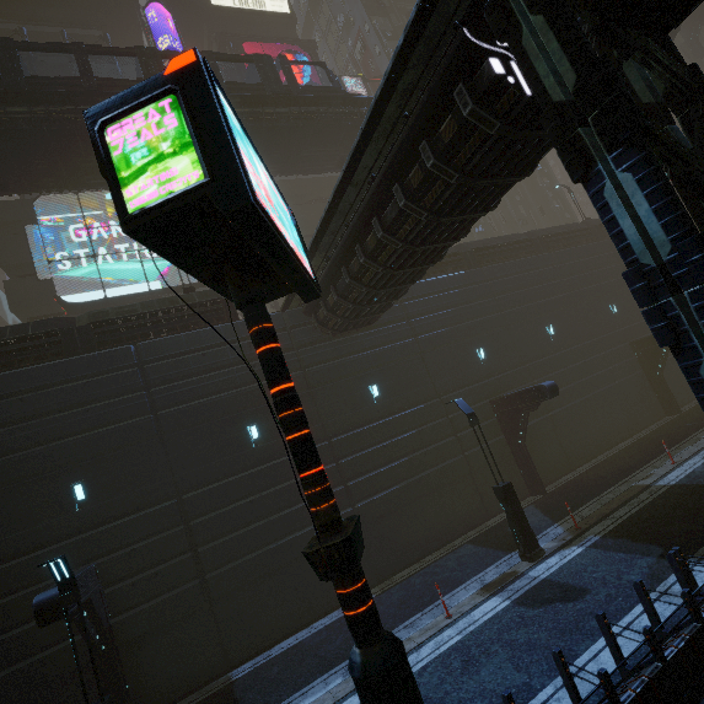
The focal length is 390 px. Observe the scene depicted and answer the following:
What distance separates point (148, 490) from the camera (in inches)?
536

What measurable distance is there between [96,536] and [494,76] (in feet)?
53.3

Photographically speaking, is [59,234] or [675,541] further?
[59,234]

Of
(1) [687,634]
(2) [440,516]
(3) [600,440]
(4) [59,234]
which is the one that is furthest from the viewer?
(4) [59,234]

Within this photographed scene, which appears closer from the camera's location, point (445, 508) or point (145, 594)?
point (145, 594)

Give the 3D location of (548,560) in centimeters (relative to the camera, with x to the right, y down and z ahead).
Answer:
(618, 659, 1225)

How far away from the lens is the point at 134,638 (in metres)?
12.0

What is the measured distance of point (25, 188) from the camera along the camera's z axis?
2006cm

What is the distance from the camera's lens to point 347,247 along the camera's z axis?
505 inches

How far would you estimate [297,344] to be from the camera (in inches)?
675

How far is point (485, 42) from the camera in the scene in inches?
289

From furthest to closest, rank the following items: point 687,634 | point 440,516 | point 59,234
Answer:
1. point 59,234
2. point 440,516
3. point 687,634

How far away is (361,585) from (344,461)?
12743 millimetres

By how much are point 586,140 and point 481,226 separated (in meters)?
33.6

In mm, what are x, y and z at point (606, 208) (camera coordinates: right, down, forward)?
(3999, -2251, 6327)

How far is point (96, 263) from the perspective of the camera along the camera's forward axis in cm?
2535

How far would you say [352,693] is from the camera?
30.8 feet

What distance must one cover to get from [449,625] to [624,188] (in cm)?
1119

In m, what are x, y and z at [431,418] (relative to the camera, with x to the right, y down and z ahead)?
(3.72, 3.12, 18.29)

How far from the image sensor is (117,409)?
1390cm

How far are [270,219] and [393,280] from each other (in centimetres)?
1024

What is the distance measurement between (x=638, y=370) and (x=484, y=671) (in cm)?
2289

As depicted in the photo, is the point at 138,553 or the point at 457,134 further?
the point at 138,553
